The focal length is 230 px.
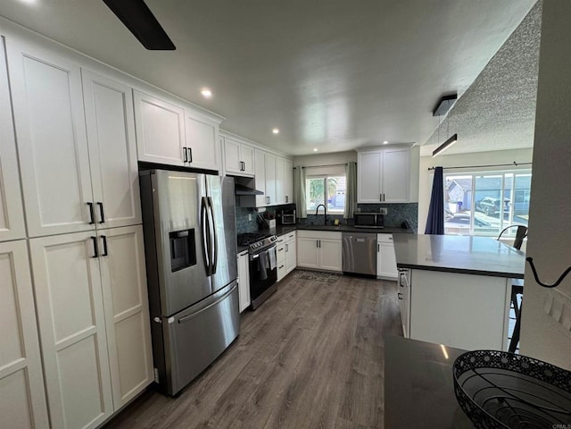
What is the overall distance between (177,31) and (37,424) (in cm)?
226

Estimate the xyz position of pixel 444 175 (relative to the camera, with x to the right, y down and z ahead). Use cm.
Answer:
(386, -94, 562)

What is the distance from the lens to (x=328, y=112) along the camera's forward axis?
8.18 ft

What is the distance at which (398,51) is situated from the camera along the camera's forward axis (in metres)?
1.44

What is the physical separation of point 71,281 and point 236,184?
7.80 ft

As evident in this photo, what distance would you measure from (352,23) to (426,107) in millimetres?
1656

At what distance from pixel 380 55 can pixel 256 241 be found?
8.19 feet

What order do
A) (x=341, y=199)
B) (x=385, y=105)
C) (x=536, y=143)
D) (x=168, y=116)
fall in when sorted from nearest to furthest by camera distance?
1. (x=536, y=143)
2. (x=168, y=116)
3. (x=385, y=105)
4. (x=341, y=199)

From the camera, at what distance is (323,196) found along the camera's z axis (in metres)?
5.20

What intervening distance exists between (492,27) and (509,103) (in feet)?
6.16

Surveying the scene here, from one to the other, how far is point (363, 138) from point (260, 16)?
118 inches

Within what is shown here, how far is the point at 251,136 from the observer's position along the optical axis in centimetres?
340

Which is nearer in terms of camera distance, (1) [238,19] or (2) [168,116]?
(1) [238,19]

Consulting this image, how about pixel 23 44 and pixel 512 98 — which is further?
pixel 512 98

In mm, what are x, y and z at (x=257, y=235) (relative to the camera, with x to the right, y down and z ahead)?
(-434, 323, 3576)

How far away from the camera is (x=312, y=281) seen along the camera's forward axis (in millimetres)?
4219

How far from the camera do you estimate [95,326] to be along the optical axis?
1.51m

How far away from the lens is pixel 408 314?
2.07 m

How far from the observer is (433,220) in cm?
568

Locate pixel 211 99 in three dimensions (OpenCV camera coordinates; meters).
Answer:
(-0.67, -1.04, 2.10)

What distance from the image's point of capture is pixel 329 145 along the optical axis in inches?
164

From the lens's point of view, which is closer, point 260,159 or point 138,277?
point 138,277

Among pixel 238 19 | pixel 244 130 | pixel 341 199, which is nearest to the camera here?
pixel 238 19
